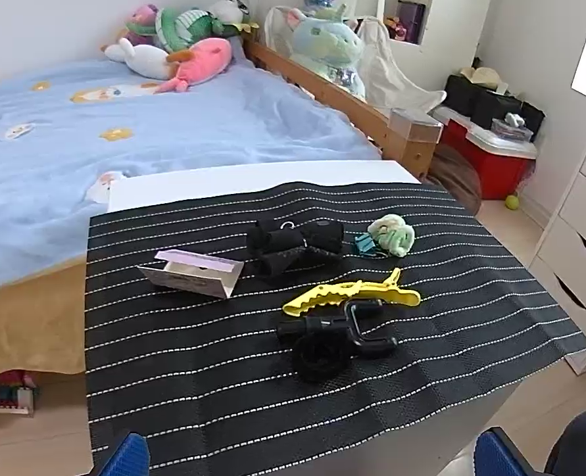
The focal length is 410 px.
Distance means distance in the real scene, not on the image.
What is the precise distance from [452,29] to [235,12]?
92.2 centimetres

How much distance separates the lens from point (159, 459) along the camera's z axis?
0.194 meters

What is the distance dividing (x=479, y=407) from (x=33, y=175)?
29.43 inches

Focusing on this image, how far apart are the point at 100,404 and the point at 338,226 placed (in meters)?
0.228

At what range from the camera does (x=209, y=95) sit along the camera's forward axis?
1037 millimetres

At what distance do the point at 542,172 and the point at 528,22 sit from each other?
73.3cm

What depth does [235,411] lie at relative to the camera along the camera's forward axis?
0.740 ft

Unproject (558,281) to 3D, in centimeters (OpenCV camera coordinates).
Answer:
(75.8, 8.9, 97.9)

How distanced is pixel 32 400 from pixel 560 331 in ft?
2.977

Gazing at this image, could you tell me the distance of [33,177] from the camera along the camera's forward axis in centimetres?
59.3

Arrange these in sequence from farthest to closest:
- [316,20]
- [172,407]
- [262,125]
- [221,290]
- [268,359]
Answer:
[316,20]
[262,125]
[221,290]
[268,359]
[172,407]

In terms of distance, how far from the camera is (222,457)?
0.654 ft

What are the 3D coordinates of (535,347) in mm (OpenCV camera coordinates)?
(211, 86, 296)

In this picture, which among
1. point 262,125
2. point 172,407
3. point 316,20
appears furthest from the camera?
point 316,20

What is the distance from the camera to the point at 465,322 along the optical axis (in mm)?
312

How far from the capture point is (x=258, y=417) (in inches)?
8.79

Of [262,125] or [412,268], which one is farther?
[262,125]

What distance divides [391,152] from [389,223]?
296 millimetres

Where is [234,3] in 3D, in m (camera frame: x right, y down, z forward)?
(-0.217, -0.876, 1.303)

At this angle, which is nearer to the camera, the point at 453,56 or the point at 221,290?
the point at 221,290

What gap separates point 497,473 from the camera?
0.080 meters

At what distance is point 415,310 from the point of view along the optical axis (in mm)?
317

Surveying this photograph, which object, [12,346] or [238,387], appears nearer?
[238,387]
